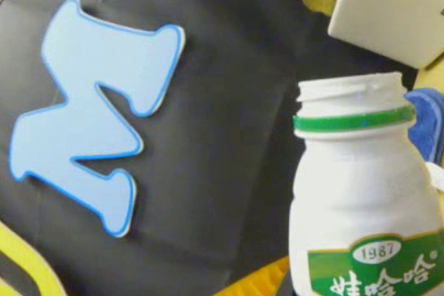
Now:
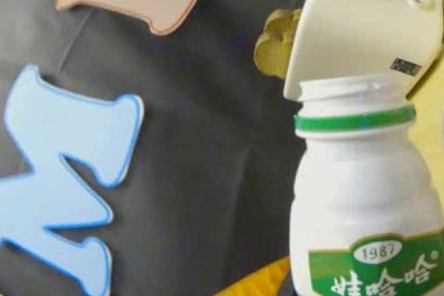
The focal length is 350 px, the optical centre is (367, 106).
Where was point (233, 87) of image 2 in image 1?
[277, 21]
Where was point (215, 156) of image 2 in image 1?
[255, 93]
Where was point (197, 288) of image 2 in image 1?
[218, 229]
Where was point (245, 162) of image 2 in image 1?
[285, 100]
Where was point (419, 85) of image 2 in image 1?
out of view
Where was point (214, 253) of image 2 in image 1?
[244, 191]
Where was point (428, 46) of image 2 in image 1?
out of view
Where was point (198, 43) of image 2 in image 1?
out of view
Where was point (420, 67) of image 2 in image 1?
out of view
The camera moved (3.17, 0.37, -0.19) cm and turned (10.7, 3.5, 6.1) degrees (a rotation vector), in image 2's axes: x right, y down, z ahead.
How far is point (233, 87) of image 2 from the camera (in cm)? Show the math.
Same point in image 1: (277, 21)
Lens distortion: too large to triangulate
Depth by eye ≈ 51.3 cm
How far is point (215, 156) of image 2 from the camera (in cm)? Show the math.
Same point in image 1: (255, 93)
Lens distortion: too large to triangulate
Depth by eye ≈ 46.2 cm
